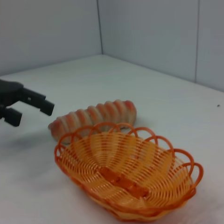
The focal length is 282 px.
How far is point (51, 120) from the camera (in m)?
0.523
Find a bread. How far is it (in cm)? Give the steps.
Position in the image: (93, 117)
Edges: (48, 128), (136, 110)
Size in pixels = sqrt((136 - 48)**2 + (128 - 110)**2) = 90 px
Real size ~ 14.4 cm
Distance from the camera = focal length * real size / size in pixels = 282 * 14.4 / 90 = 45.1 cm
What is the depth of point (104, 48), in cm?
94.1
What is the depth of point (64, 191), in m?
0.340
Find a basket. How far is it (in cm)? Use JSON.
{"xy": [165, 163], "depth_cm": 33.1}
